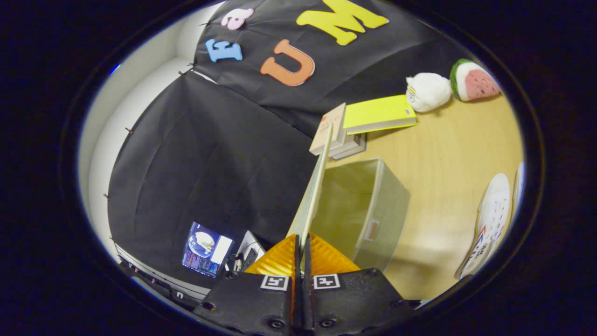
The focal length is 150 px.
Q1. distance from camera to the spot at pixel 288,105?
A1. Roughly 36.5 in.

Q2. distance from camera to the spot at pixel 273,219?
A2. Roughly 41.2 in.

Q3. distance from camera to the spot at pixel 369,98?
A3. Roughly 25.3 in.

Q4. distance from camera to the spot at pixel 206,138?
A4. Roughly 34.6 in.

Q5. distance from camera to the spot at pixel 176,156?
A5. Roughly 30.5 in.

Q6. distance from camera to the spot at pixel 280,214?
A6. Roughly 41.8 in.

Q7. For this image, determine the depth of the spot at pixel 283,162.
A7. Roughly 41.9 in.

